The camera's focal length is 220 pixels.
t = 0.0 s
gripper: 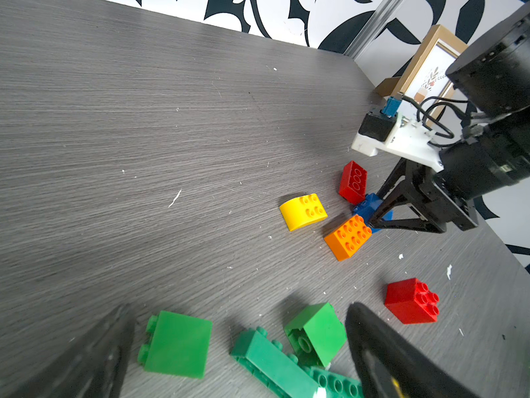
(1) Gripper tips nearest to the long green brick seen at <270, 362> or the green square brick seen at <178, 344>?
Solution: green square brick
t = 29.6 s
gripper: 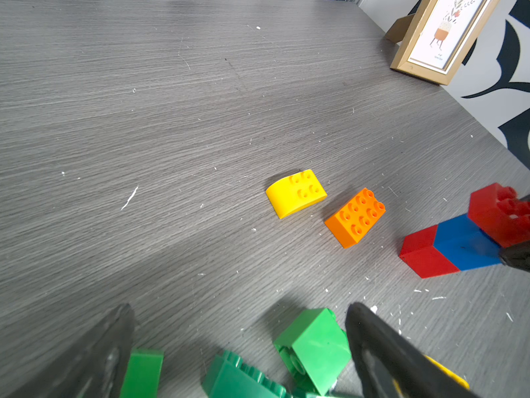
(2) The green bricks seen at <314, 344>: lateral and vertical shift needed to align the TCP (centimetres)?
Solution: right: 5.2, down: 6.4
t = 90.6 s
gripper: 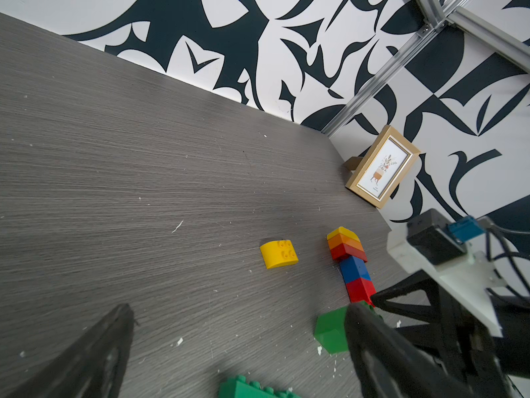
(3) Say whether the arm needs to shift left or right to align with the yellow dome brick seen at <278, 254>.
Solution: right
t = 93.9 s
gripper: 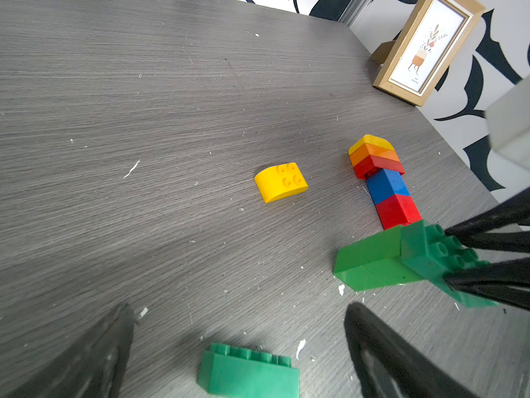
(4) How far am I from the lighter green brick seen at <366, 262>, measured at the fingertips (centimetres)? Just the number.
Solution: 15.9
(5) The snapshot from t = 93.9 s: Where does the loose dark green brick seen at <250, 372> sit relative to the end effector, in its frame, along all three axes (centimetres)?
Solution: right: 0.9, down: 7.1, forward: 1.5
